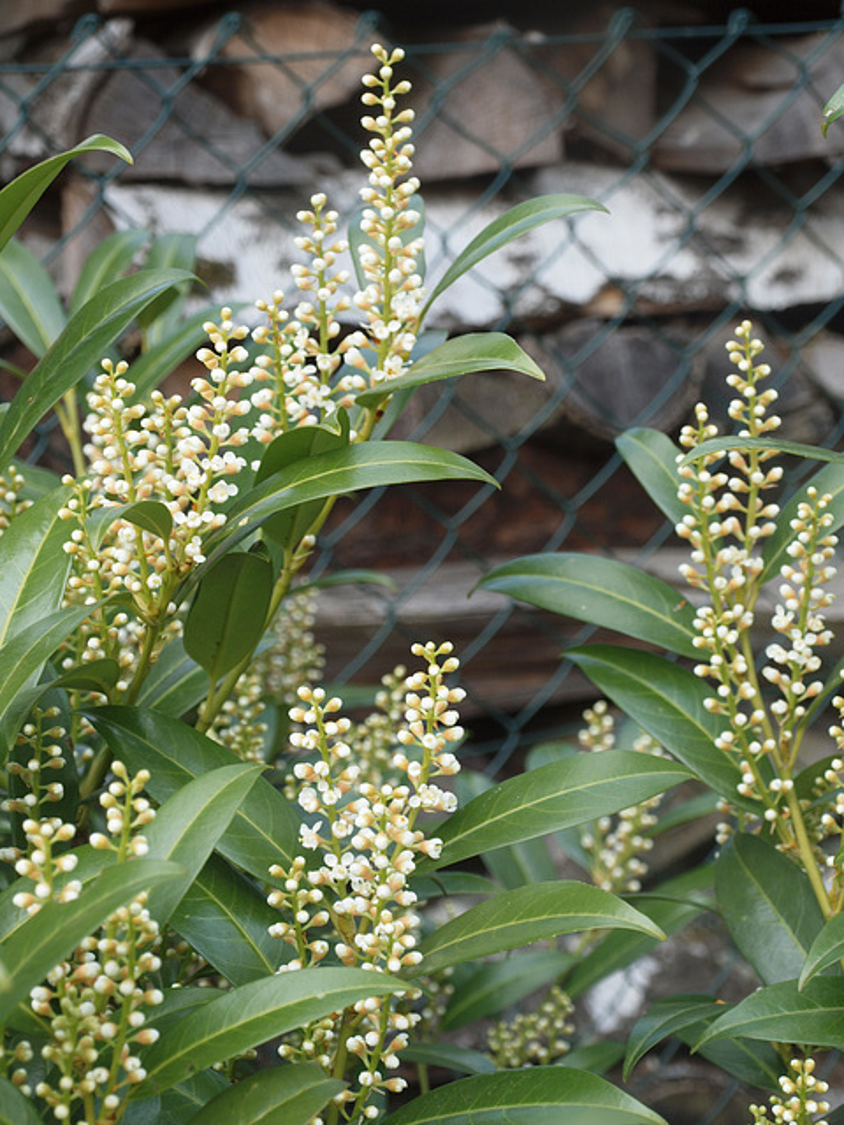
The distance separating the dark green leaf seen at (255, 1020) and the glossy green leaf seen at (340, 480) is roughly 198 mm.
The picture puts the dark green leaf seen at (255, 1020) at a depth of 580 mm.
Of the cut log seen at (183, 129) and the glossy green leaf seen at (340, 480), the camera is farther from the cut log.
